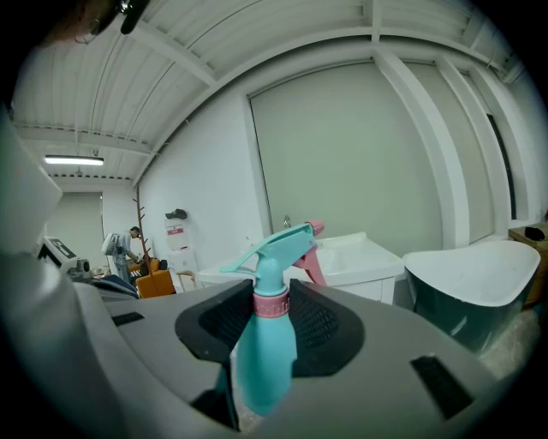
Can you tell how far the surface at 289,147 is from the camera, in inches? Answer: Approximately 42.1 inches.
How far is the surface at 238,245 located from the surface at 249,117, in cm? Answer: Approximately 133.1 centimetres.
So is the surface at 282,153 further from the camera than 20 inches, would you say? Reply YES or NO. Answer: YES.
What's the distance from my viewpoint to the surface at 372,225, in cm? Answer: Approximately 84.6 centimetres.
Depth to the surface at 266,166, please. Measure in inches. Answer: Approximately 45.9 inches.
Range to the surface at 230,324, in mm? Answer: Approximately 69 millimetres.
